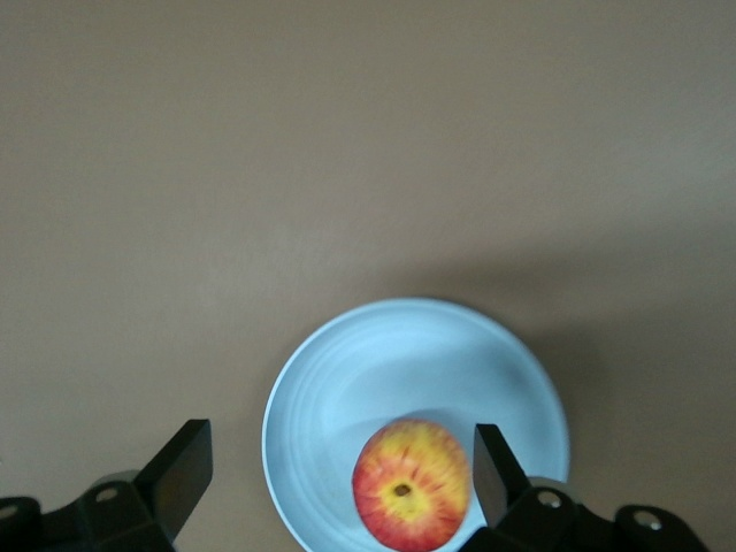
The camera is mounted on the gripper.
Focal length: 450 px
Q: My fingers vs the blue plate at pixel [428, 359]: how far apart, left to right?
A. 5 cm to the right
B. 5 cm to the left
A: A
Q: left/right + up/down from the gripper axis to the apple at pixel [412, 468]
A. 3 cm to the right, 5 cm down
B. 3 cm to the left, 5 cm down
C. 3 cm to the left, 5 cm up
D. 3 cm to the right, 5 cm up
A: A
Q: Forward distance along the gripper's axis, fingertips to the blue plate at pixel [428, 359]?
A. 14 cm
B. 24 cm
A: A
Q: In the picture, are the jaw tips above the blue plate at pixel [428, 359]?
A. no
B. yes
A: A
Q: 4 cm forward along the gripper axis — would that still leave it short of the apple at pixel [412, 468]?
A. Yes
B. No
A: A
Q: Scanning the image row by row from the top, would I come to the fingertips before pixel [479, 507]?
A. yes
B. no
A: A
